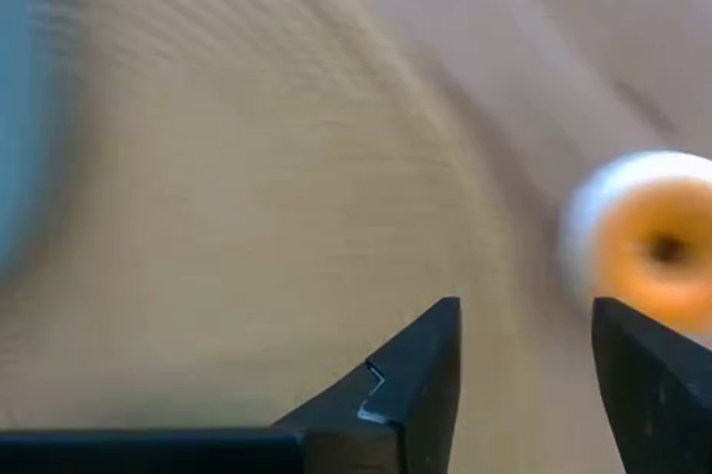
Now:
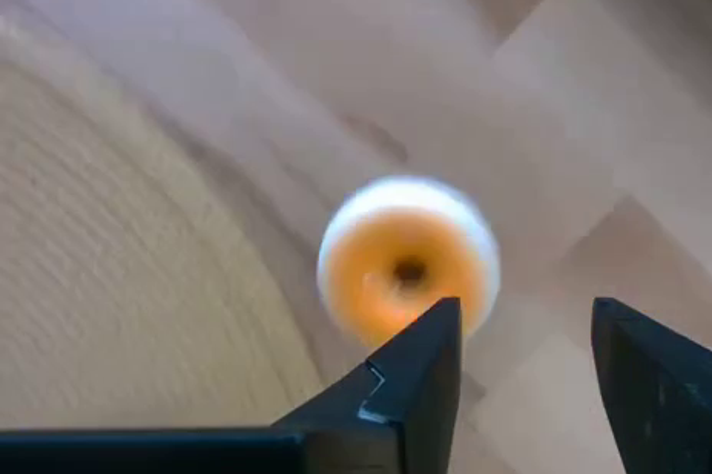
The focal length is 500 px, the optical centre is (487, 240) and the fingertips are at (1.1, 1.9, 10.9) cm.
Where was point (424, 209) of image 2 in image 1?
[707, 183]
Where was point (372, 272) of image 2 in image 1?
[638, 243]
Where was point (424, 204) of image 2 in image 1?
[707, 179]
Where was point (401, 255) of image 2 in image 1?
[673, 229]
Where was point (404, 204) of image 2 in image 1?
[687, 176]
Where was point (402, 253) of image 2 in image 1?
[675, 227]
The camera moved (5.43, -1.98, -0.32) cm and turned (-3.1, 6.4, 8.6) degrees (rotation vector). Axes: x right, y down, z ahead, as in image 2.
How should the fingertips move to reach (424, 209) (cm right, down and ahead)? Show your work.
Same point in image 1: (707, 183)
Lens distortion: small
Without the rotation = (707, 183) rotated by (3.1, -6.4, -8.6) degrees = (633, 131)
Disparity in x = 633 - 424 = 209 px
Pixels from centre = 633 - 487 = 146 px
Depth = (focal length · move right - pixels from centre · move ahead) / disparity = (500 · 5.43 - 146 · (-0.32)) / 209 = (2715 - (-46.72)) / 209 = 2761.72 / 209 = 13.2 cm
Right of the camera = (x - centre x) · depth / focal length = (424 - 487) · 13.2 / 500 = -1.7 cm
Down from the camera = (y - centre y) · depth / focal length = (209 - 240) · 13.2 / 500 = -0.8 cm
Offset = (right, down, depth) - fingertips = (-1.7, -0.8, 13.2) - (1.1, 1.9, 10.9) = (-2.8, -2.7, 2.3) cm
Between the fingers? no
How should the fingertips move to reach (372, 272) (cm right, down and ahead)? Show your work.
Same point in image 1: (638, 243)
Lens distortion: small
Without the rotation = (638, 243) rotated by (3.1, -6.4, -8.6) degrees = (576, 198)
Disparity in x = 576 - 372 = 204 px
Pixels from centre = 576 - 487 = 89 px
Depth = (focal length · move right - pixels from centre · move ahead) / disparity = (500 · 5.43 - 89 · (-0.32)) / 204 = (2715 - (-28.48)) / 204 = 2743.48 / 204 = 13.4 cm
Right of the camera = (x - centre x) · depth / focal length = (372 - 487) · 13.4 / 500 = -3.1 cm
Down from the camera = (y - centre y) · depth / focal length = (272 - 240) · 13.4 / 500 = 0.9 cm
Offset = (right, down, depth) - fingertips = (-3.1, 0.9, 13.4) - (1.1, 1.9, 10.9) = (-4.2, -1.0, 2.5) cm
Between the fingers? no
